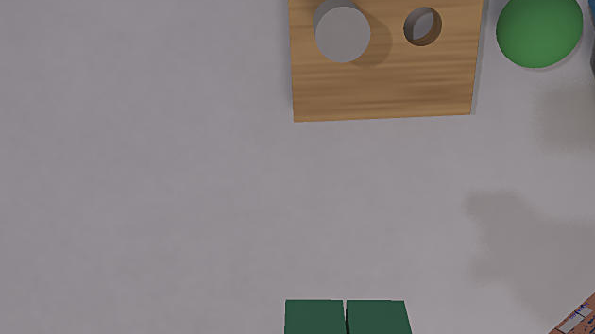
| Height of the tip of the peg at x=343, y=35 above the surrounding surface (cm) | 3 cm |
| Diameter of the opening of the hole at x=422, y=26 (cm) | 2 cm |
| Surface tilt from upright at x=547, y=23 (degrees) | 68° |
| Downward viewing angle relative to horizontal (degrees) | 65° |
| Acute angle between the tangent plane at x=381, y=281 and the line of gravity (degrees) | 90° |
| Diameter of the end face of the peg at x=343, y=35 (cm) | 3 cm |
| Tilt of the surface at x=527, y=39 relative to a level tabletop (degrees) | 37° |
